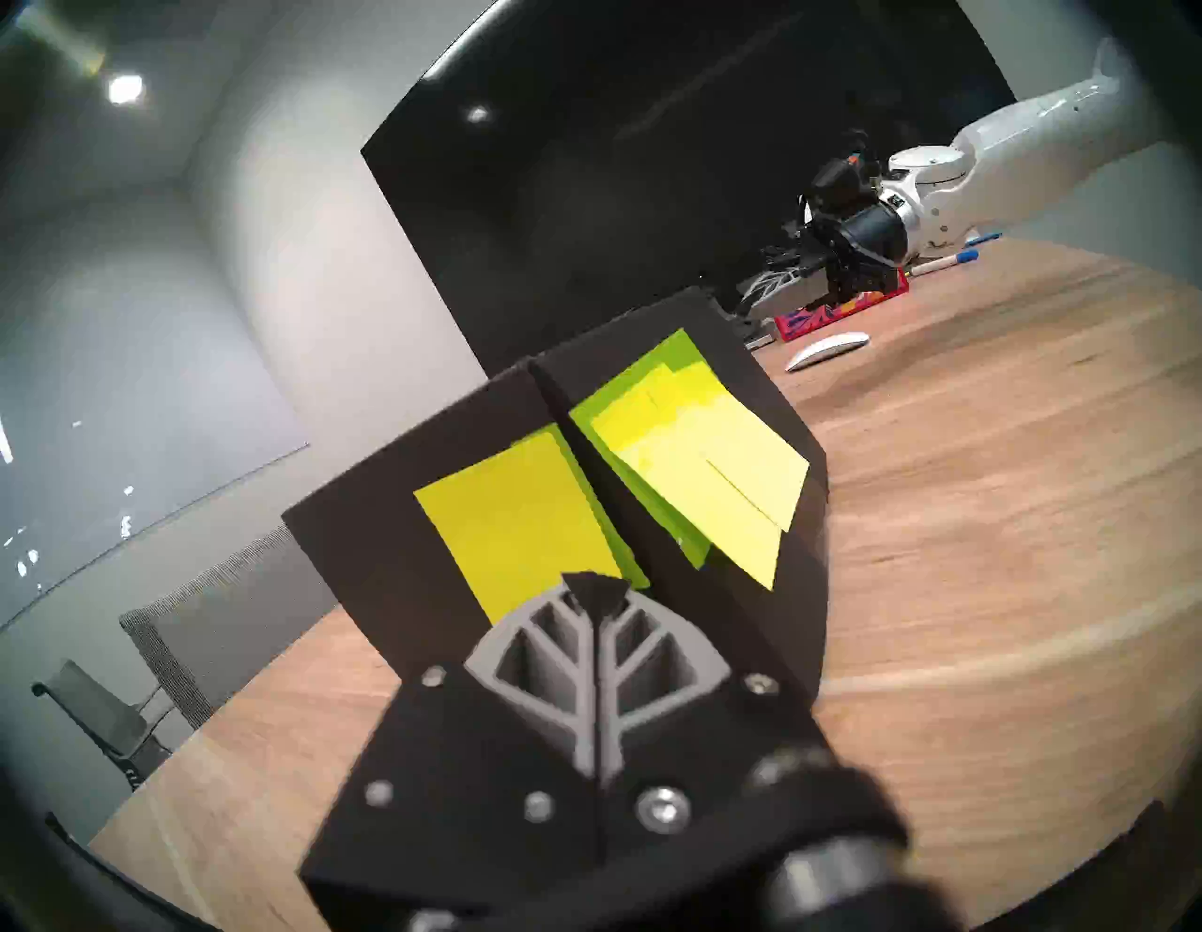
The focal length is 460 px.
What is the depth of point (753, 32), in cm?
86.2
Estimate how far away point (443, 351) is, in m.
1.76
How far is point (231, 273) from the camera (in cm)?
214.1
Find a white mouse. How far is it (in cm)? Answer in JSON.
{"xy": [828, 351], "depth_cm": 57.0}
